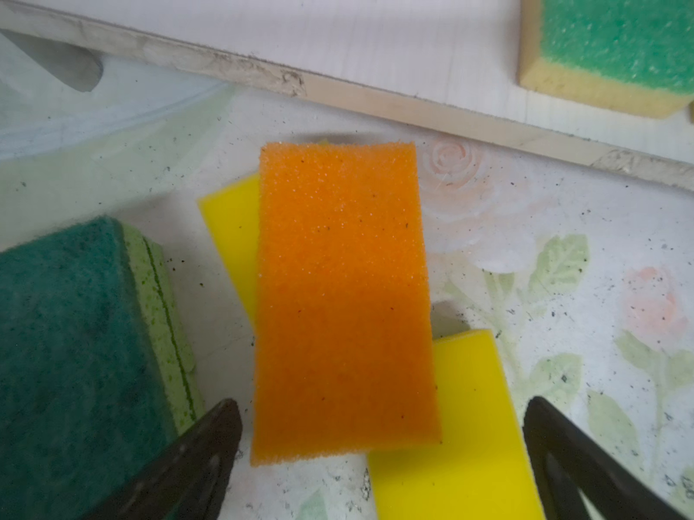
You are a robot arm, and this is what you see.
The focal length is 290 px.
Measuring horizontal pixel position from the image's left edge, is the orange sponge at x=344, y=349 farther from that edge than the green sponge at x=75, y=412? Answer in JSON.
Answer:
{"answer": "yes"}
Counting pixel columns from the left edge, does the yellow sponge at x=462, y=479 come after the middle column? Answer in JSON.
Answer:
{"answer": "yes"}
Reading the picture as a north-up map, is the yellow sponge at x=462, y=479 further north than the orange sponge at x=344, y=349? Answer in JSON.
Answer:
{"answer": "no"}
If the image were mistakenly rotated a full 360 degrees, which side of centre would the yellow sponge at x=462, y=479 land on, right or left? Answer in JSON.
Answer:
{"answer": "right"}
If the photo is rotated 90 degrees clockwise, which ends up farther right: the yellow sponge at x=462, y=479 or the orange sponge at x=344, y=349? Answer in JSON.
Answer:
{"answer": "the orange sponge"}
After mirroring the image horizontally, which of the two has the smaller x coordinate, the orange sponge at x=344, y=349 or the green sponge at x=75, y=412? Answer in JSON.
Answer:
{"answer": "the orange sponge"}
